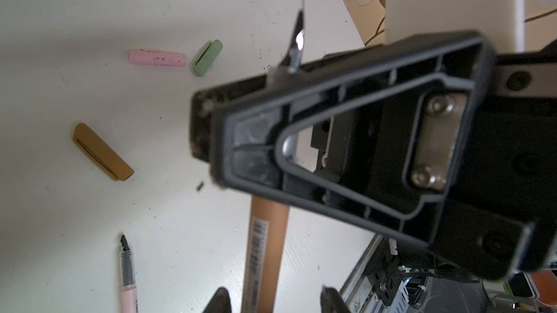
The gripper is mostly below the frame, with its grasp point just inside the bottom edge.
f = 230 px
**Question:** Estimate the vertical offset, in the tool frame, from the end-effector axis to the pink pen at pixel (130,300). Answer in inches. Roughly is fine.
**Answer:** down: 4 inches

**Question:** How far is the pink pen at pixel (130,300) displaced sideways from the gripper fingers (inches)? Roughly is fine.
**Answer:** left: 5 inches

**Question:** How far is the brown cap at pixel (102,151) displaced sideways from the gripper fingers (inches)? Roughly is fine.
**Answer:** left: 6 inches

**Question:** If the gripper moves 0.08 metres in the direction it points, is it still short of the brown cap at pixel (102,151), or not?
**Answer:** yes

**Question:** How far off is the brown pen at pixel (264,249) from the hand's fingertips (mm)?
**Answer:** 34 millimetres

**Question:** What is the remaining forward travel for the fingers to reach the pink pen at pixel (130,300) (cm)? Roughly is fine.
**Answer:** 7 centimetres

